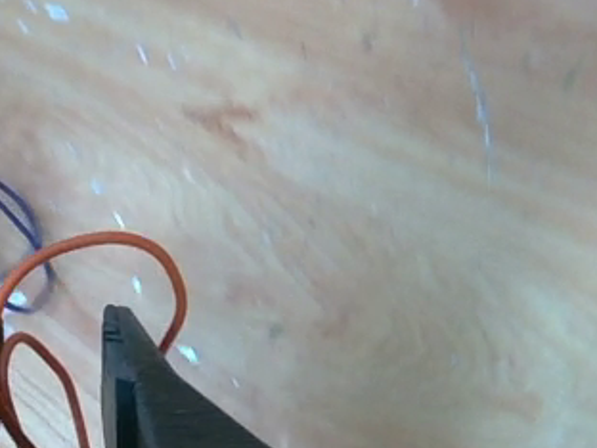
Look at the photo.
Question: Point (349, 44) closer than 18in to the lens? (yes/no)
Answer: Yes

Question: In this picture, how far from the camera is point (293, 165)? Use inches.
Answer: Close to 9.6in.

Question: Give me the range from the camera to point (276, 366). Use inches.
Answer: The depth is 9.1in.

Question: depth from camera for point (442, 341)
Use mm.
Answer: It's 225mm away.

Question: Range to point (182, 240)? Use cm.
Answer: Approximately 24.4cm.

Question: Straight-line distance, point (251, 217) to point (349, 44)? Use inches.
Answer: 2.2in

